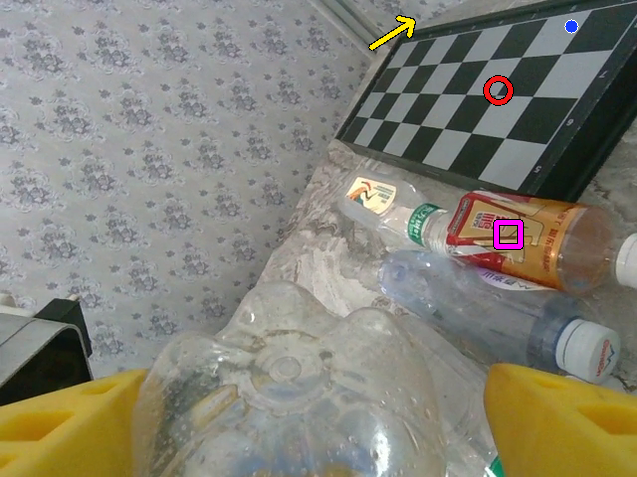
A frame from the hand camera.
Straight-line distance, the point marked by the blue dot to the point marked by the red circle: 7 cm.
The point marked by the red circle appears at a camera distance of 35 cm.
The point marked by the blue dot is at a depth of 32 cm.
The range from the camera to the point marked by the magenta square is 26 cm.
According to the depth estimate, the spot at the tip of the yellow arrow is 66 cm from the camera.
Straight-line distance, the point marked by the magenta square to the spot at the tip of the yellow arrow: 55 cm.
